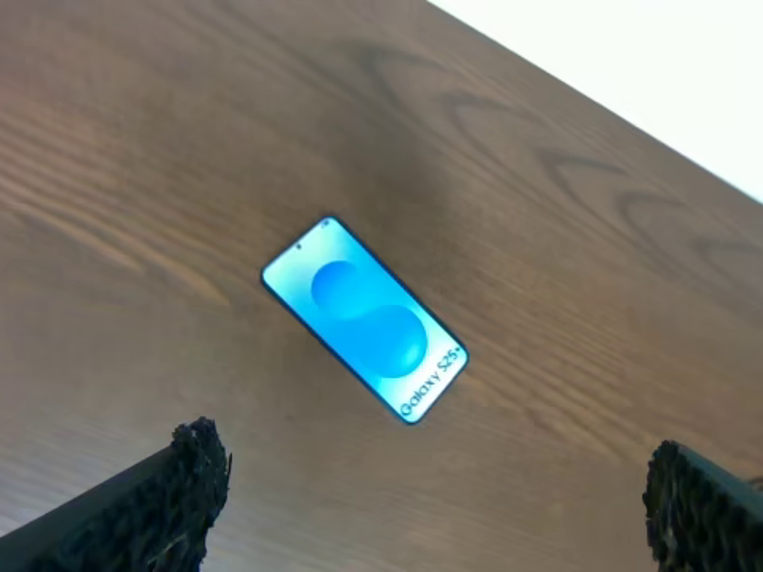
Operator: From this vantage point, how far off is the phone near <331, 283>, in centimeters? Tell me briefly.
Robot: In camera coordinates, the phone near <331, 283> has a depth of 38.1 centimeters.
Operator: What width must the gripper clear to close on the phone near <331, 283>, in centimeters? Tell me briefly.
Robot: In reality, the phone near <331, 283> is 7.4 centimeters wide.
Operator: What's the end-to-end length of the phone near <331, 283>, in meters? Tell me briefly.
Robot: Along its longest axis, the phone near <331, 283> measures 0.156 meters.
